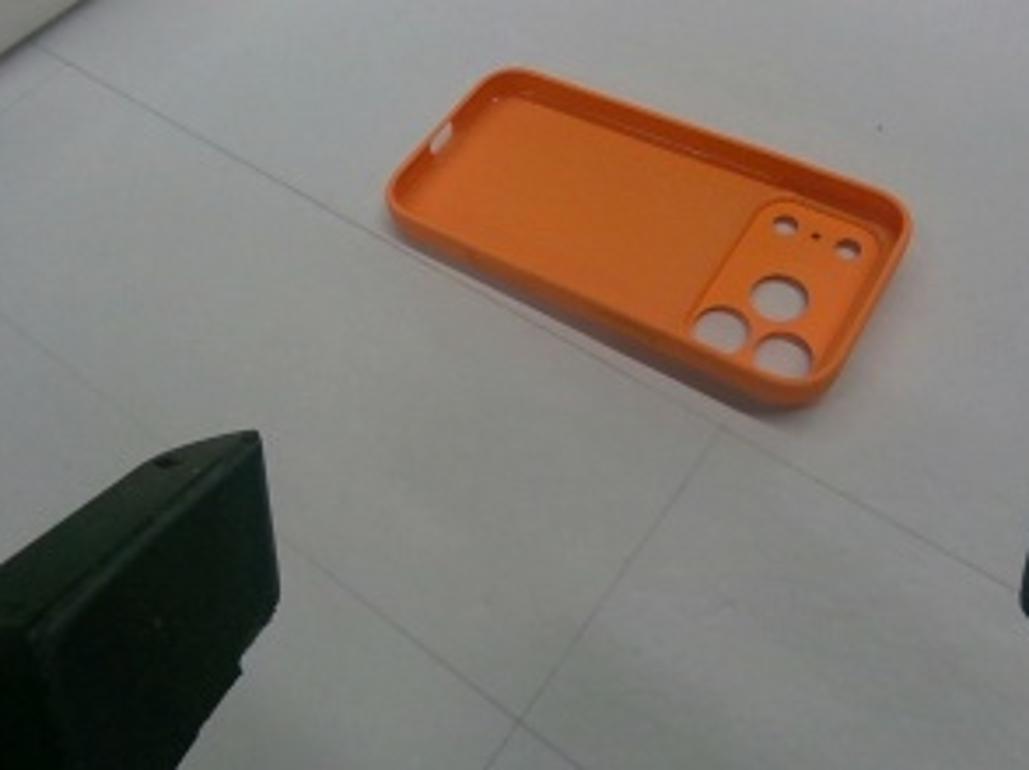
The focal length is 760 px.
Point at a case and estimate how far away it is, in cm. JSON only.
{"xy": [649, 229], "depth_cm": 24.1}
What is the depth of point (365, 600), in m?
0.197
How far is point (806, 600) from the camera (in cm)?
18.7
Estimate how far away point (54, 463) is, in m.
0.224
